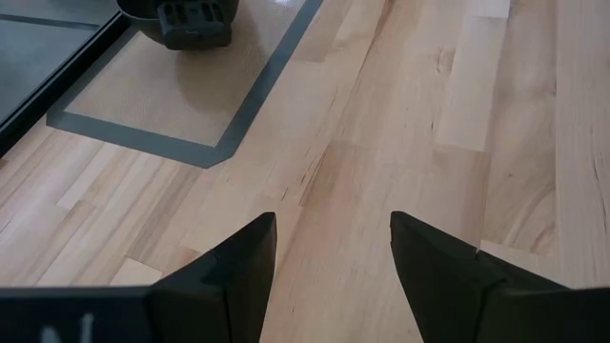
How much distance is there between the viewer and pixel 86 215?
0.31 metres

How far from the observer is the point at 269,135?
12.58 inches

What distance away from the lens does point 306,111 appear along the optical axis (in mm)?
329

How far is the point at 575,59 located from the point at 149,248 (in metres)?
0.46

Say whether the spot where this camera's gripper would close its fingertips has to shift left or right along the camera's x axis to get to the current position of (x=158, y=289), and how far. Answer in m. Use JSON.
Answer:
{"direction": "left", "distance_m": 0.028}

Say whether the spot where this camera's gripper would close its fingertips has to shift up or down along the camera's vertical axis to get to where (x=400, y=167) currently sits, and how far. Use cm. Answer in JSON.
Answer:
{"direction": "up", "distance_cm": 2.6}

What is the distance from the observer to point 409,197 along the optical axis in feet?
0.85

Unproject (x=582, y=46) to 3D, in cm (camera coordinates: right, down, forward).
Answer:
(28.9, -13.5, 32.1)

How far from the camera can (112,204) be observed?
308 mm

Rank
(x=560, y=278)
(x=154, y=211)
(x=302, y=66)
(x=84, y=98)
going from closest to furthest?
1. (x=560, y=278)
2. (x=154, y=211)
3. (x=302, y=66)
4. (x=84, y=98)

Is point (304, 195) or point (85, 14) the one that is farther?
point (85, 14)

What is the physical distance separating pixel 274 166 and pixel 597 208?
26.2 centimetres

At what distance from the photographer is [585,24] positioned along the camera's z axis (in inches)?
13.22

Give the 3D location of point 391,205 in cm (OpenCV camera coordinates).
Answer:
(7.0, 2.6, 25.9)

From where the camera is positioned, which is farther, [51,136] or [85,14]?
[85,14]

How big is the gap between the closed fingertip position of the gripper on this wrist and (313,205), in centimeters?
16.1

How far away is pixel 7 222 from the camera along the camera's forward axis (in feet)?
1.05

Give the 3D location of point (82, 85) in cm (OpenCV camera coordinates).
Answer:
(-31.6, -12.5, 42.8)

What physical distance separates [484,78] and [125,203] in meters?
0.39

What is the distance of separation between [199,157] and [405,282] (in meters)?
0.27

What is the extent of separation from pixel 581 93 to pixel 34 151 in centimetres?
60.0

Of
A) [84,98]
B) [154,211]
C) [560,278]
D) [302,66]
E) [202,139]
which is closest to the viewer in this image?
[560,278]

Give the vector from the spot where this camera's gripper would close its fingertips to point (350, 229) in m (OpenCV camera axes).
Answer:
(0.025, 0.026, 0.144)

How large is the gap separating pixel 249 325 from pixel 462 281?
0.164 ft

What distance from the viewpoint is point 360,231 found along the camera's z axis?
252mm

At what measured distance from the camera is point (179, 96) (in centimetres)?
37.7

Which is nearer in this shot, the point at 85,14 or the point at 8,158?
the point at 8,158
